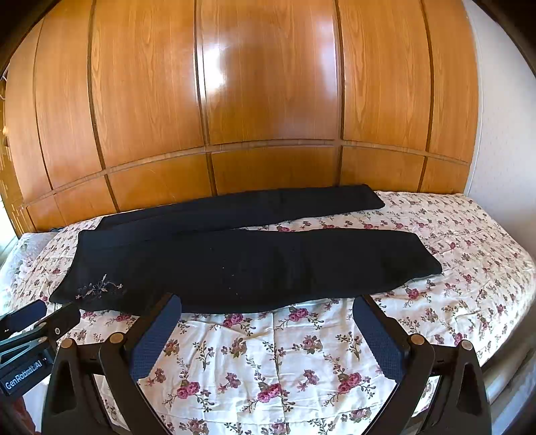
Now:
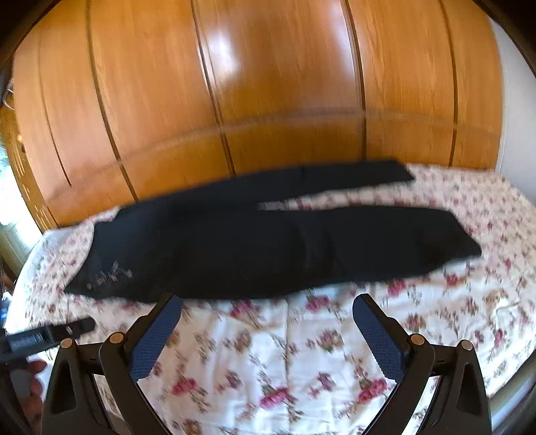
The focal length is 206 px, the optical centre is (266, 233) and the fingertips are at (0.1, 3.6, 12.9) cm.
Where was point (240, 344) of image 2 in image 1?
[235, 349]
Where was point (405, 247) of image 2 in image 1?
[372, 266]
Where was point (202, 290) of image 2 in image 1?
[195, 303]
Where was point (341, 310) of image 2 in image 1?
[319, 319]
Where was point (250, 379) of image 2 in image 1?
[248, 378]
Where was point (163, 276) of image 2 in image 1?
[156, 290]
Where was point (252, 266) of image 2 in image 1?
[239, 284]
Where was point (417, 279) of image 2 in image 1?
[382, 294]
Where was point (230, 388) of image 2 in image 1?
[231, 387]
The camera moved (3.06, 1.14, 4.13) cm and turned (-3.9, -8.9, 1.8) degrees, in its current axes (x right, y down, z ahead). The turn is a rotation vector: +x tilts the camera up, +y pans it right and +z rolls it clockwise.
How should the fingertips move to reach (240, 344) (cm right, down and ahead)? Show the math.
Same point in image 1: (235, 349)
Lens distortion: significant, but it mostly cancels in the depth
Without the rotation = (235, 349) rotated by (3.9, 8.9, -1.8) degrees = (271, 331)
Parallax in x = 271 − 240 = 31 px
Pixels from centre = 271 − 266 = 5 px
Depth = (focal length × move right − pixels from centre × move ahead) ÷ parallax = (206 × 3.06 − 5 × 4.13) ÷ 31 = (630.36 − 20.65) ÷ 31 = 609.71 ÷ 31 = 19.7 cm
Right of the camera ≈ -2.8 cm
Down from the camera ≈ 12.0 cm
From the fingertips = (right, down, depth) − fingertips = (-2.8, 12.0, 19.7) − (0.1, 3.6, 12.9) = (-2.9, 8.4, 6.8) cm
Between the fingers? no
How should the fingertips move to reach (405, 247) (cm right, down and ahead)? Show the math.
Same point in image 1: (372, 266)
Lens distortion: too large to triangulate
Estimated depth ≈ 25.4 cm
Right of the camera ≈ 20.7 cm
Down from the camera ≈ 2.1 cm
From the fingertips = (right, down, depth) − fingertips = (20.7, 2.1, 25.4) − (0.1, 3.6, 12.9) = (20.6, -1.5, 12.5) cm
Between the fingers? no
